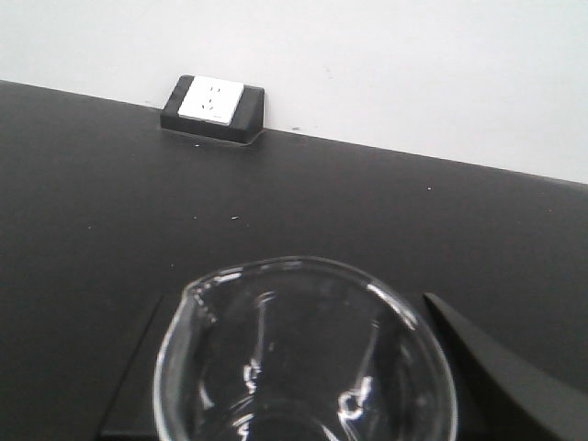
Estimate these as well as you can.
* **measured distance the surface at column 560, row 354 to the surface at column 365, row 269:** 17.8 centimeters.
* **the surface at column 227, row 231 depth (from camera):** 49.2 centimeters.
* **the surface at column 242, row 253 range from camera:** 46.0 centimeters.
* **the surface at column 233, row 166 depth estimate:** 63.6 centimeters.
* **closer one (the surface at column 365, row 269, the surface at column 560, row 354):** The surface at column 560, row 354.
